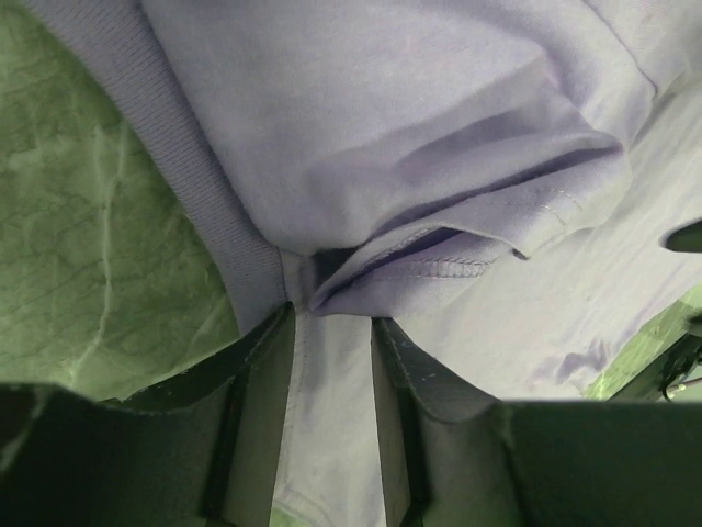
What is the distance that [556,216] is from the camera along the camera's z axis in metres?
0.123

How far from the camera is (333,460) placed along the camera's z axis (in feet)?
0.693

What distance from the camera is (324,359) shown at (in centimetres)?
17.3

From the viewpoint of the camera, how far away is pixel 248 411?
0.086 m

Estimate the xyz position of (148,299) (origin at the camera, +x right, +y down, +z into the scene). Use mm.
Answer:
(-58, 10, 123)

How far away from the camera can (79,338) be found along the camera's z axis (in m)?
0.118

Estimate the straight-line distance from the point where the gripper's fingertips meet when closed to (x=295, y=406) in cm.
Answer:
5.1

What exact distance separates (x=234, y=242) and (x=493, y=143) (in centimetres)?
8.8

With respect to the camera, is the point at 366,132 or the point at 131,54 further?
the point at 366,132

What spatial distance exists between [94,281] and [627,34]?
0.217 metres

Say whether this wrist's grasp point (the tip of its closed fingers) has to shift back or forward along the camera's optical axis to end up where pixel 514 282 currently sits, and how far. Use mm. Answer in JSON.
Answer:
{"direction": "forward", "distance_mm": 83}

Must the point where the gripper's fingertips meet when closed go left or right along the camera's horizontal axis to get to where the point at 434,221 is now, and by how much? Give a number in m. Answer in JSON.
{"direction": "right", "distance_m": 0.032}

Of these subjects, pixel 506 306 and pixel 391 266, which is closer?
pixel 391 266

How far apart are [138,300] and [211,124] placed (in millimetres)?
54

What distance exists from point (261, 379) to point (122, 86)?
72mm

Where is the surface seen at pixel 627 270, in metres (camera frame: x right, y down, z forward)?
(0.207, 0.003, 0.315)

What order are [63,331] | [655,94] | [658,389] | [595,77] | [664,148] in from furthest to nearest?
1. [658,389]
2. [664,148]
3. [655,94]
4. [595,77]
5. [63,331]

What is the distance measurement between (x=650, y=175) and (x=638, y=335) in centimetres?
21.9

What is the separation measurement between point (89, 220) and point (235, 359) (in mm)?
52

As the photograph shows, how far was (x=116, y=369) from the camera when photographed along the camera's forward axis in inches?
5.05

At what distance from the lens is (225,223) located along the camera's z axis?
12.5 centimetres

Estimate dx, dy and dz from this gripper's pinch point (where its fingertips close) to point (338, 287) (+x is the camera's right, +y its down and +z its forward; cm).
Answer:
(0.2, -1.0, 0.1)

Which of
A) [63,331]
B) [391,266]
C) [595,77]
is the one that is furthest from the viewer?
[595,77]

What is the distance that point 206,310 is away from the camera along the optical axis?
13.6 cm

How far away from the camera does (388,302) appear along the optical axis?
140 mm

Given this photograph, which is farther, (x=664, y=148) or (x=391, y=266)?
(x=664, y=148)

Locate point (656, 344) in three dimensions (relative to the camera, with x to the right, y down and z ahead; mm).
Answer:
(338, 86, 468)
